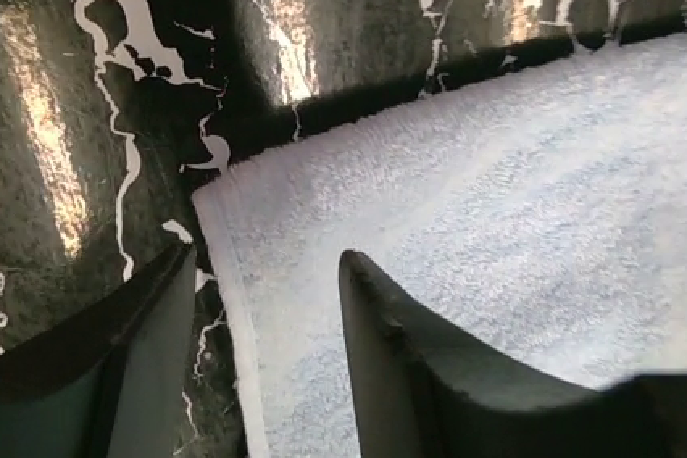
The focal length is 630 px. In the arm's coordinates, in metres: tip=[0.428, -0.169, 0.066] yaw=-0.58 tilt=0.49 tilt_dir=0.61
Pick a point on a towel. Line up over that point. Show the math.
Towel: pixel (582, 207)
Where the gripper would land: (238, 183)
Error right in the image ≈ 0.116 m
Error up in the image ≈ -0.014 m
Image right, in the arm's axes = (cos(yaw), sin(yaw)) = (cos(-0.58), sin(-0.58)) = (0.836, -0.548)
Image up, in the arm's axes = (-sin(yaw), cos(yaw)) = (0.548, 0.836)
Move = error right × image right + error up × image up = 0.116 × (0.836, -0.548) + (-0.014) × (0.548, 0.836) = (0.089, -0.075) m
New position = tip + move = (0.428, -0.169) + (0.089, -0.075) = (0.517, -0.244) m
Length of the move = √(0.089² + (-0.075)²) = 0.116 m
Lined up to begin with (within 0.02 m)? 0.116 ≥ 0.02, so no
